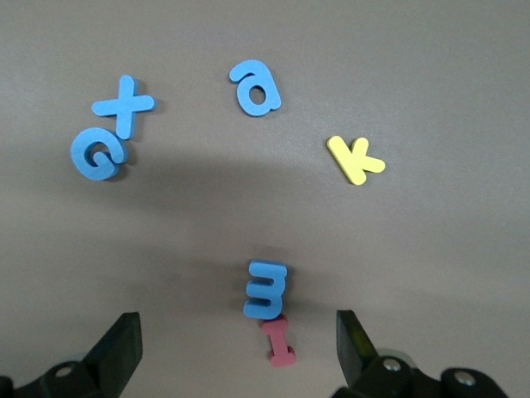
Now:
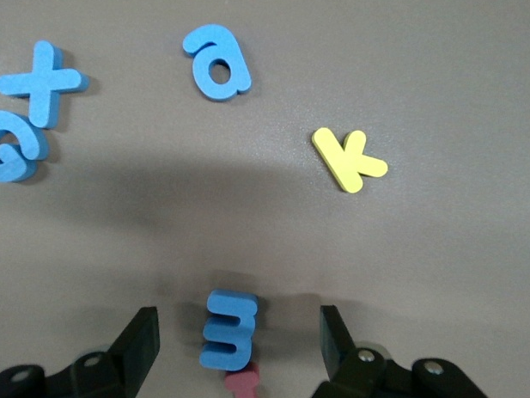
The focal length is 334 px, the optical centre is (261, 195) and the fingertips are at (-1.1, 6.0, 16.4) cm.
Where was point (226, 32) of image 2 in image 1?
[262, 65]
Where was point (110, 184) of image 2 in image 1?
[173, 180]
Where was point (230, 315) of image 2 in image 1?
[266, 278]
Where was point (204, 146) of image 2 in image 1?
[245, 150]
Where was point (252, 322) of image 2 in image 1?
[283, 283]
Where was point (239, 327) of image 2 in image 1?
[273, 286]
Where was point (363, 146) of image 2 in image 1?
[366, 149]
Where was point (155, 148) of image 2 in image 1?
[208, 152]
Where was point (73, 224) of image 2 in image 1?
[147, 211]
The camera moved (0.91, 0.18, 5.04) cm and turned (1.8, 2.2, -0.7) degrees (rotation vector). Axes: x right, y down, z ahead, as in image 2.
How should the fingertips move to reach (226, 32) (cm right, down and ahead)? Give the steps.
Same point in image 1: (262, 65)
Lens distortion: small
Without the rotation = (262, 65) rotated by (-1.8, -2.2, 0.7) degrees = (251, 77)
Parallax in y = 77 - 32 = 45 px
Pixels from centre = 77 - 195 = -118 px
Depth = (focal length · move down - pixels from centre · move ahead) / parallax = (334 · 0.18 - (-118) · 5.04) / 45 = (60.12 - (-594.72)) / 45 = 654.84 / 45 = 14.6 cm
Right of the camera = (x - centre x) · depth / focal length = (226 - 261) · 14.6 / 334 = -1.5 cm
Down from the camera = (y - centre y) · depth / focal length = (32 - 195) · 14.6 / 334 = -7.1 cm
From the fingertips = (right, down, depth) - fingertips = (-1.5, -7.1, 14.6) - (-1.1, 6.0, 16.4) = (-0.4, -13.1, -1.8) cm
Is that point where the fingertips would close? no
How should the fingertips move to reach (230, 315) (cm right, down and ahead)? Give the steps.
Same point in image 1: (266, 278)
Lens distortion: small
Without the rotation = (266, 278) rotated by (-1.8, -2.2, 0.7) degrees = (252, 289)
Parallax in y = 289 - 315 = -26 px
Pixels from centre = 289 - 195 = 94 px
Depth = (focal length · move down - pixels from centre · move ahead) / parallax = (334 · 0.18 - 94 · 5.04) / (-26) = (60.12 - 473.76) / (-26) = -413.64 / (-26) = 15.9 cm
Right of the camera = (x - centre x) · depth / focal length = (230 - 261) · 15.9 / 334 = -1.5 cm
Down from the camera = (y - centre y) · depth / focal length = (315 - 195) · 15.9 / 334 = 5.7 cm
From the fingertips = (right, down, depth) - fingertips = (-1.5, 5.7, 15.9) - (-1.1, 6.0, 16.4) = (-0.4, -0.3, -0.5) cm
Is that point where the fingertips would close? yes
